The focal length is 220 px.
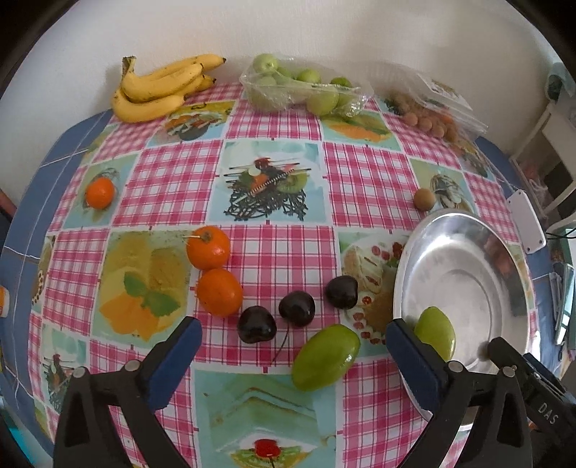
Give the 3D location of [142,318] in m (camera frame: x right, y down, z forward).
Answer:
(-0.136, 0.058, 0.161)

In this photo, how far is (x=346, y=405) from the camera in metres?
0.147

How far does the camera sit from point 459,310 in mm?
185

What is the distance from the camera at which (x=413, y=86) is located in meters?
0.242

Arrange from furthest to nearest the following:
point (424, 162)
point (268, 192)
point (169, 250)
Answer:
point (424, 162)
point (268, 192)
point (169, 250)

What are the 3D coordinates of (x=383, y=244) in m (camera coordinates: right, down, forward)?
(0.091, -0.009, 0.207)

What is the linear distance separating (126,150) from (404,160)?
409 millimetres

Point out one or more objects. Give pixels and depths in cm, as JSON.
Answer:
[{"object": "bowl", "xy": [467, 273], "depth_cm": 20.3}]

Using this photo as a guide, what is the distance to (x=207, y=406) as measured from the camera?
138 millimetres

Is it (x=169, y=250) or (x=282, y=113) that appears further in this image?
(x=282, y=113)

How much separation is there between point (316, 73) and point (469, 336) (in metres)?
0.443

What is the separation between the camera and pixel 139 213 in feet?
0.662

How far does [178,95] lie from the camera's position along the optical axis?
0.264 metres

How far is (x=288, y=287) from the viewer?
18.5cm

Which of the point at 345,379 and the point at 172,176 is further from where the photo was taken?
the point at 172,176

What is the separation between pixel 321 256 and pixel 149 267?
16.4 centimetres

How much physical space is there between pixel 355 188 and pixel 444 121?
30.4cm

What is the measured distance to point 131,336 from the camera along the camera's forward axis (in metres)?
0.153
